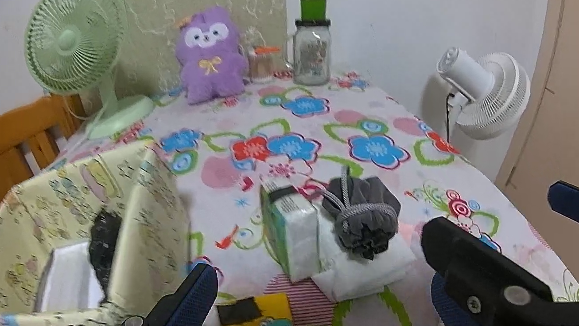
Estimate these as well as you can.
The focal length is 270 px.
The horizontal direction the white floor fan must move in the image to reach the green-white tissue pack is left.
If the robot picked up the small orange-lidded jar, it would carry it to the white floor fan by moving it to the right in the frame.
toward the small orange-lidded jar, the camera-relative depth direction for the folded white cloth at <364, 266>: farther
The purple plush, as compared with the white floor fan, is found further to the left in the image.
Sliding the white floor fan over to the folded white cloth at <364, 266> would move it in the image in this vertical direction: down.
